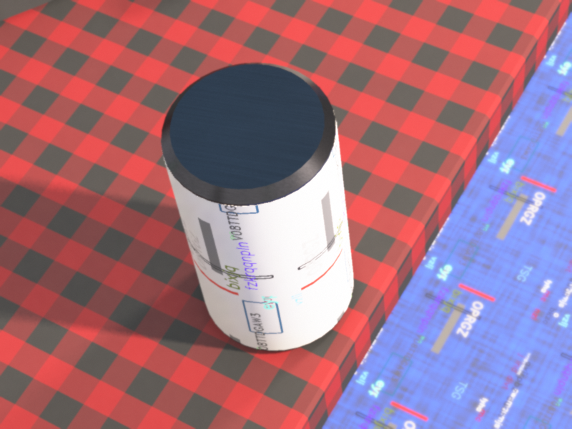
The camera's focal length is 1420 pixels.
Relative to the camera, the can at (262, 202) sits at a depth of 0.512 m.
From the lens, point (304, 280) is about 0.565 m away.
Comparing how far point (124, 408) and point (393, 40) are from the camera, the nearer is point (124, 408).
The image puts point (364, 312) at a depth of 0.618 m.
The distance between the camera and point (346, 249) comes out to 0.586 m.
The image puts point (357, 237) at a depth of 0.639 m.
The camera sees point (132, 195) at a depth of 0.664 m.
